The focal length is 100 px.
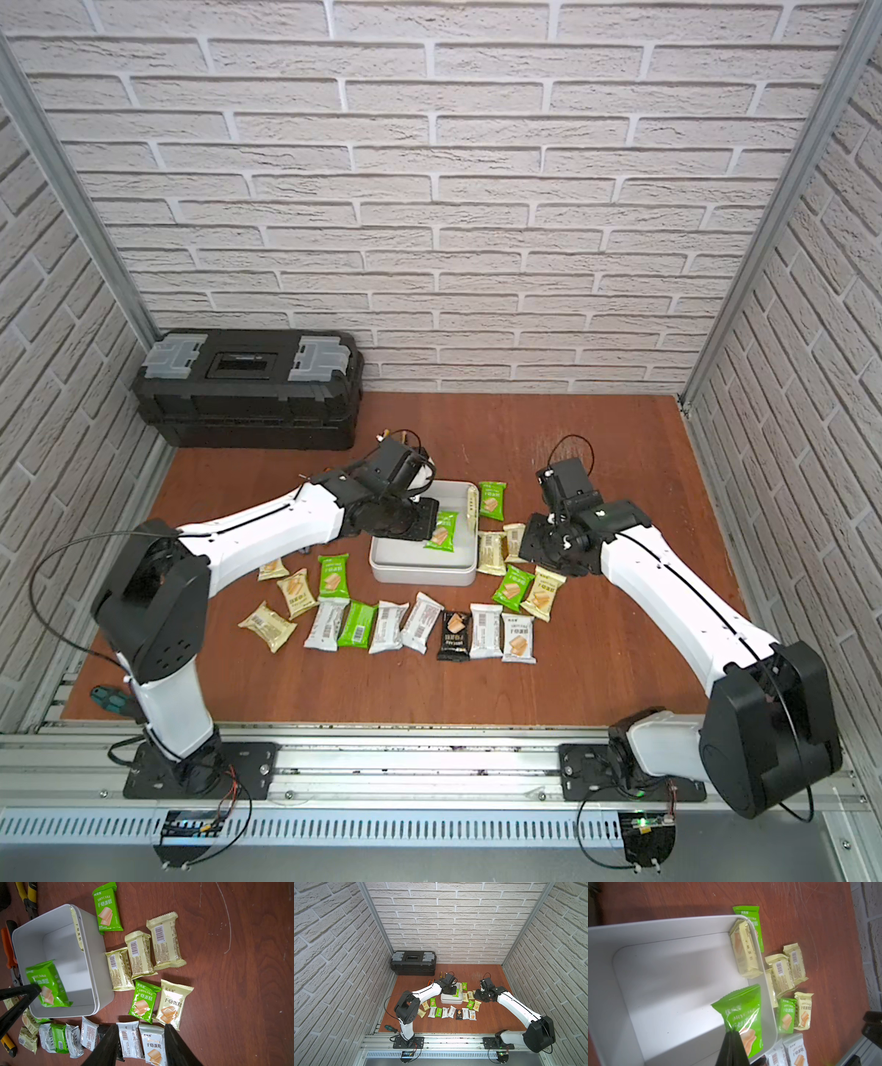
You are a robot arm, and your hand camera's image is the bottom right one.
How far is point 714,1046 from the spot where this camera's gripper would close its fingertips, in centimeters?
10.5

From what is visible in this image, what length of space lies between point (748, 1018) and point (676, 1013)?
0.396ft

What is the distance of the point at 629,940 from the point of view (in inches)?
4.97

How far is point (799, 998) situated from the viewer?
0.230m

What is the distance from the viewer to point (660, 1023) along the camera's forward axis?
0.490ft

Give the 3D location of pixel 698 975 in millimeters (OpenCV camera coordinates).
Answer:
(-57, -1, 169)

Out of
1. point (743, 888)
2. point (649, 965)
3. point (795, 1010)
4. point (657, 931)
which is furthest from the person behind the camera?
point (795, 1010)

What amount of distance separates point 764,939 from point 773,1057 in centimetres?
22.6

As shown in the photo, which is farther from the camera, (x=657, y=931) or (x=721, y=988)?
(x=721, y=988)

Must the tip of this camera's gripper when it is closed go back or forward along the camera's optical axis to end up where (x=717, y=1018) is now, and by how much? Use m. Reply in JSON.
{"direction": "forward", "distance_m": 0.082}

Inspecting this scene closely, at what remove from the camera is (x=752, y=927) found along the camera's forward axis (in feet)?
0.513

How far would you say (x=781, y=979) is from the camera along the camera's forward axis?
0.694 feet

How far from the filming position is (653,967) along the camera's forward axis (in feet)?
0.486

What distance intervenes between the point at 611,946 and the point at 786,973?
27.9 cm

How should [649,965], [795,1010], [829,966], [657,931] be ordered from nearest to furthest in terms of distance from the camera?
1. [657,931]
2. [649,965]
3. [795,1010]
4. [829,966]

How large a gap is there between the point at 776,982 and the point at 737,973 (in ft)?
0.283

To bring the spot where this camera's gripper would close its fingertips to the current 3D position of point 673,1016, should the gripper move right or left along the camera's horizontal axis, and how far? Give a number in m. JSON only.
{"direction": "left", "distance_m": 0.091}

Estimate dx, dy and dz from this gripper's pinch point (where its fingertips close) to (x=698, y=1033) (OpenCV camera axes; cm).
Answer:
(-5.6, 3.7, 7.1)

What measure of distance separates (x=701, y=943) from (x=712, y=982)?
6.4 cm

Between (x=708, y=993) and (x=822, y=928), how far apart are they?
34.9cm

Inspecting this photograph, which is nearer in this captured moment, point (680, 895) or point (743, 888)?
point (680, 895)

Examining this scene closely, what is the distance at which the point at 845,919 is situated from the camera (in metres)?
0.333

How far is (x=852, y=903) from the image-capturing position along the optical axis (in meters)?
0.352

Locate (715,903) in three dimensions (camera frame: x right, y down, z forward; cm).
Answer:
(-3.2, -12.1, 18.3)

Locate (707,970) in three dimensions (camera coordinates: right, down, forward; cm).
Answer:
(-4.4, -0.8, 17.4)

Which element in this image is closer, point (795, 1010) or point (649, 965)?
point (649, 965)

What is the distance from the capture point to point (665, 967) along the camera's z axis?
0.153 metres
